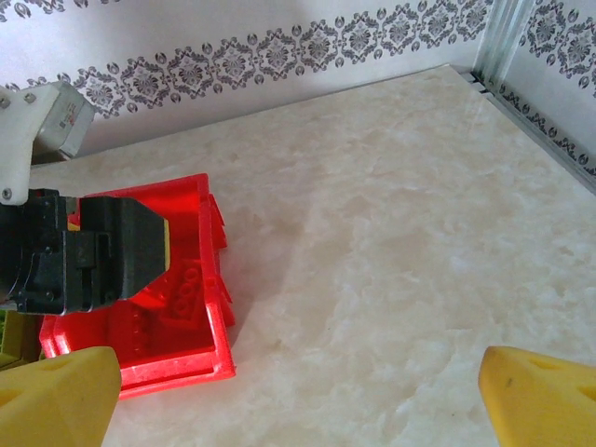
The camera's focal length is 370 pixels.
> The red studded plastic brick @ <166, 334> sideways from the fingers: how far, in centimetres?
12.1 centimetres to the left
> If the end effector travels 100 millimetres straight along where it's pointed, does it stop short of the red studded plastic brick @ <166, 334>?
yes
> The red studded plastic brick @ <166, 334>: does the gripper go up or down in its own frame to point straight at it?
down
